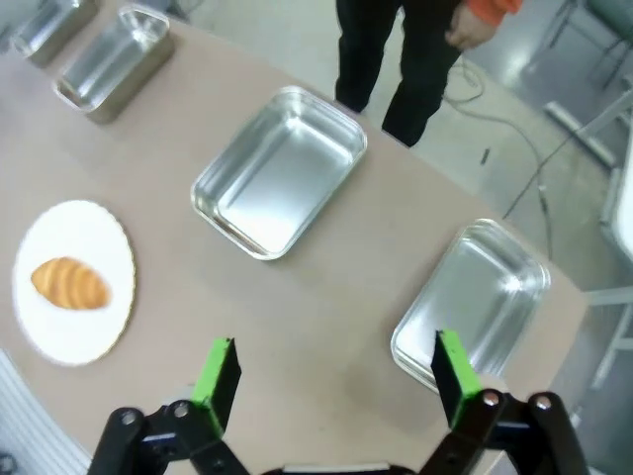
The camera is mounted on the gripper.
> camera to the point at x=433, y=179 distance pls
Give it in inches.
16.6 inches.
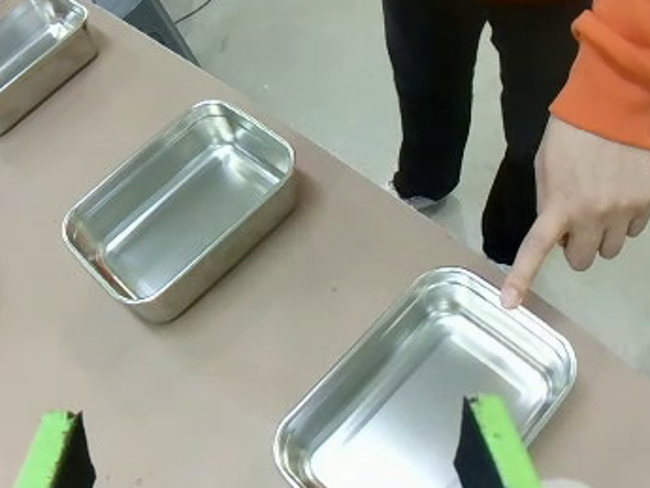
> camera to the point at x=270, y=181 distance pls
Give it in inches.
23.2 inches.
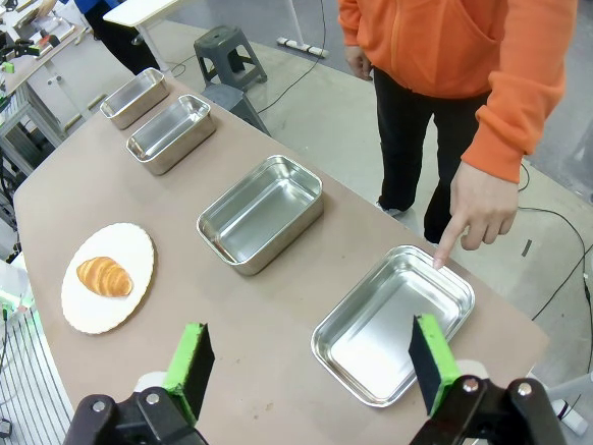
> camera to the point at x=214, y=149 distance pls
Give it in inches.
28.4 inches.
